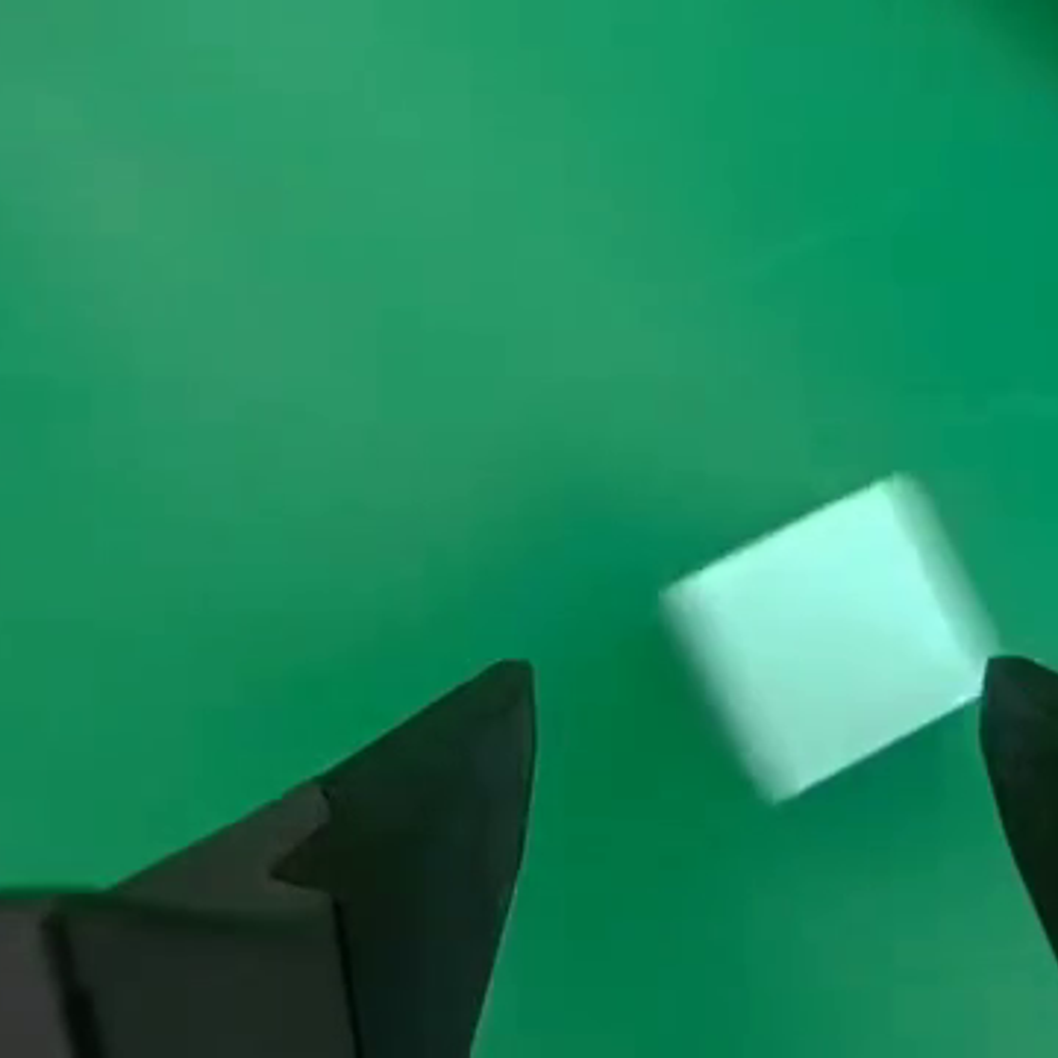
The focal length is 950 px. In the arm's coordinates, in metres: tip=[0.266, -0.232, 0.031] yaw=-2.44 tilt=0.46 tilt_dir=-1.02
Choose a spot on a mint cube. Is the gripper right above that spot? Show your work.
Mint cube: pixel (830, 636)
Where the gripper would land: (746, 690)
Error right in the image ~ 0.011 m
Error up in the image ~ 0.007 m
Image right, in the arm's axes = (cos(yaw), sin(yaw)) = (cos(-2.44), sin(-2.44)) = (-0.764, -0.645)
Image up, in the arm's axes = (-sin(yaw), cos(yaw)) = (0.645, -0.764)
Move = error right * image right + error up * image up = 0.011 * (-0.764, -0.645) + 0.007 * (0.645, -0.764) = (-0.004, -0.012) m
Goal = tip + move = (0.266, -0.232) + (-0.004, -0.012) = (0.262, -0.244) m
Distance to move = sqrt((-0.004)**2 + (-0.012)**2) = 0.013 m
Lined up (within 0.02 m)? 0.013 < 0.02, so yes
